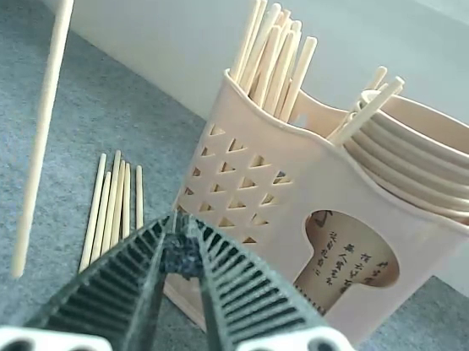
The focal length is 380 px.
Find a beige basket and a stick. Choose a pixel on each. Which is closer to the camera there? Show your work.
Beige basket: at (263, 174), depth ≈ 20.7 cm
Stick: at (94, 211), depth ≈ 30.6 cm
Depths: 20.7 < 30.6
Closer: beige basket
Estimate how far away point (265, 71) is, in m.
0.222
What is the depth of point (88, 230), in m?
0.287
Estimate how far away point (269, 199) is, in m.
0.213
